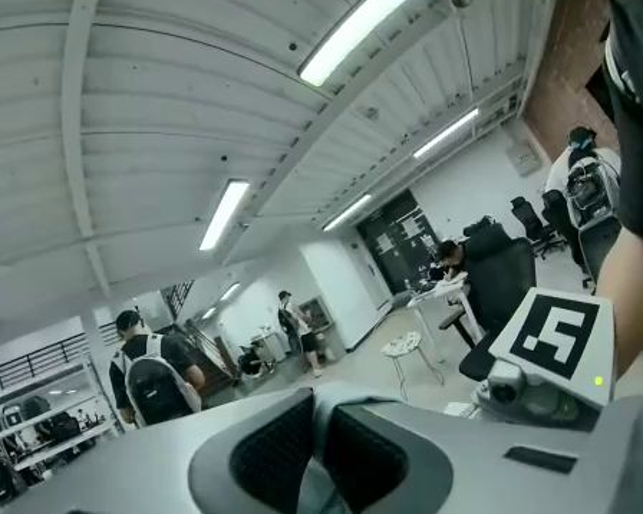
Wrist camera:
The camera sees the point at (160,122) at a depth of 1.2 m.
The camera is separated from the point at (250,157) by 2.1 m.
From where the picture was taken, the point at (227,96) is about 1.4 m away.
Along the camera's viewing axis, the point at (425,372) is 2.0 m out.
